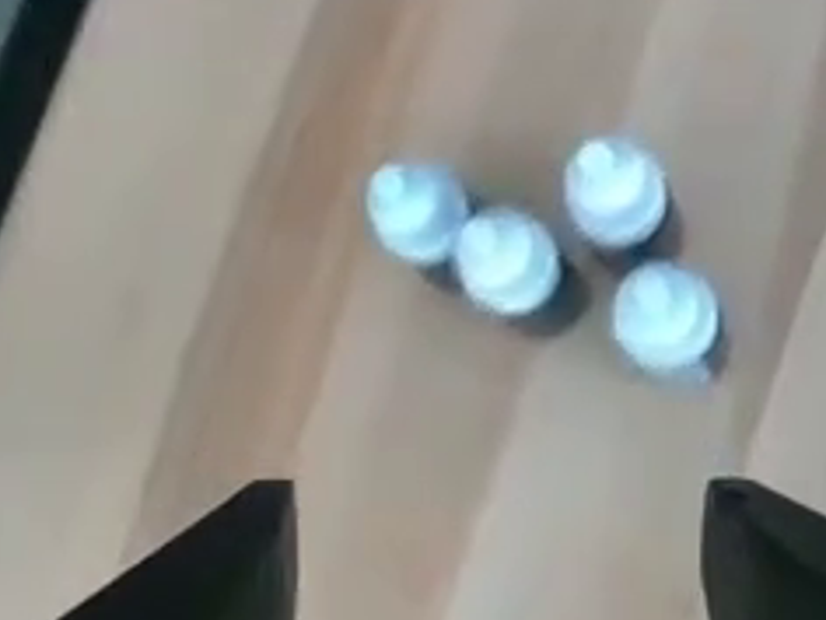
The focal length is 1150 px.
After mirroring the image left-to-right, which would appear higher, the white cap located at (617, 183) or the small bottle located at (666, 299)?

the white cap

To centre the small bottle located at (666, 299), which direction would be productive to pan, left or right?

right

